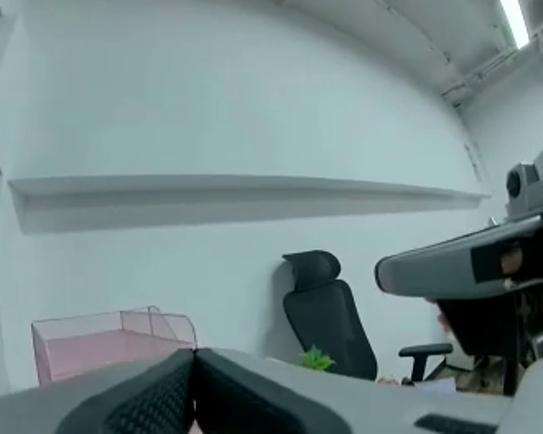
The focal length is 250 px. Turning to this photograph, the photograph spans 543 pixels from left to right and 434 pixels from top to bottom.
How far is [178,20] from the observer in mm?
1121

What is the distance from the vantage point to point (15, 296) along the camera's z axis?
0.473 meters

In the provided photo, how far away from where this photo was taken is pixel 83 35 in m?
0.773

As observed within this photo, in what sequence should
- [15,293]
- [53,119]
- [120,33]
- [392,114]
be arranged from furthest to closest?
[392,114], [120,33], [53,119], [15,293]

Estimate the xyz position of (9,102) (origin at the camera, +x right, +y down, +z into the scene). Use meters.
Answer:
(-0.810, -0.404, 0.471)

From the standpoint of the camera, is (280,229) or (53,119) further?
(280,229)

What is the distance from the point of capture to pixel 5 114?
1.499 ft

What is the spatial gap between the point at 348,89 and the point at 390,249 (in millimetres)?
1157

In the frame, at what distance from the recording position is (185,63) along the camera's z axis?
103.2 cm

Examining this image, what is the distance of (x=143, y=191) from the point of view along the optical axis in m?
0.901

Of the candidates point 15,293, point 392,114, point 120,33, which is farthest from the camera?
point 392,114

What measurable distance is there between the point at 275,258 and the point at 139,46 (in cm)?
119.7

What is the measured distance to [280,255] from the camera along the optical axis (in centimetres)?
119.8

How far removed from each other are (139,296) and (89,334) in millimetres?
352

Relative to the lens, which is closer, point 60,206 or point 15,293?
point 15,293

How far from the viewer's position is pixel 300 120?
1333 mm

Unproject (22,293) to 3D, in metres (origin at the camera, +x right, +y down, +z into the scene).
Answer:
(-0.790, 0.258, 0.519)

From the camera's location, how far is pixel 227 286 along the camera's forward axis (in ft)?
3.295

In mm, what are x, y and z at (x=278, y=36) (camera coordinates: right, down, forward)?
(122, -1240, 1571)

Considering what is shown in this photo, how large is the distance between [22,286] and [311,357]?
95.2 centimetres

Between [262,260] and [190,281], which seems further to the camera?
[262,260]

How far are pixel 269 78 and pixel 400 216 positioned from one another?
139.6 centimetres

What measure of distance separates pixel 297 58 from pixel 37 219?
5.770 ft
